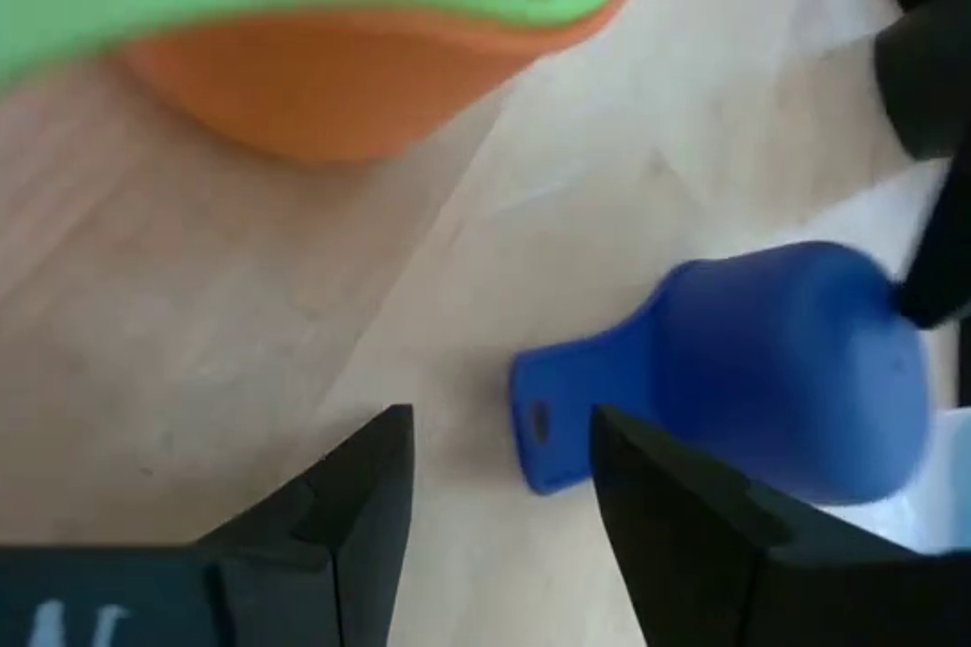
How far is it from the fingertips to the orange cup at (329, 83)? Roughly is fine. 7 centimetres
